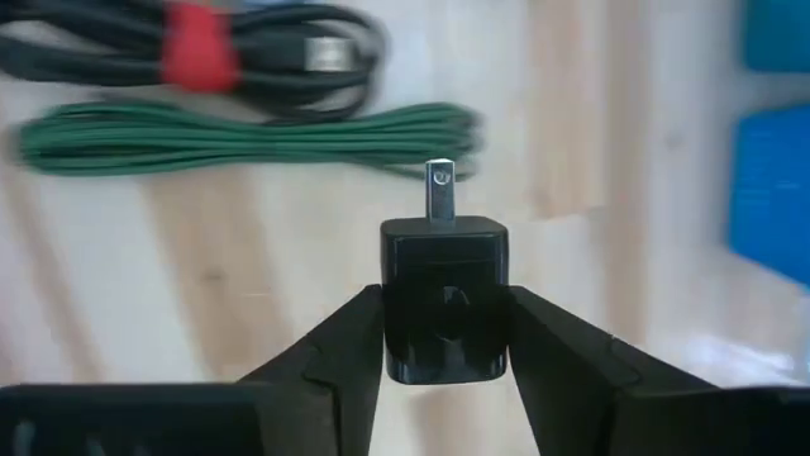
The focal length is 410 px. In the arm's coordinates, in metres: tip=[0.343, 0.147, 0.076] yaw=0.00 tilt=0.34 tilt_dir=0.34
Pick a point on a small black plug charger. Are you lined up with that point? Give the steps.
Small black plug charger: pixel (442, 298)
Going straight down, the gripper lands at: (446, 301)
Offset right in the image ≈ -0.006 m
Offset up in the image ≈ 0.006 m
Image right, in the arm's axes = (cos(yaw), sin(yaw)) = (cos(0.00), sin(0.00)) = (1.000, 0.000)
Image up, in the arm's axes = (-sin(yaw), cos(yaw)) = (0.000, 1.000)
Move = offset right × image right + offset up × image up = -0.006 × (1.000, 0.000) + 0.006 × (0.000, 1.000) = (-0.006, 0.006) m
New position = tip + move = (0.343, 0.147) + (-0.006, 0.006) = (0.337, 0.153) m
Distance to move = √((-0.006)² + 0.006²) = 0.008 m
Lined up (within 0.02 m)? 0.008 < 0.02, so yes
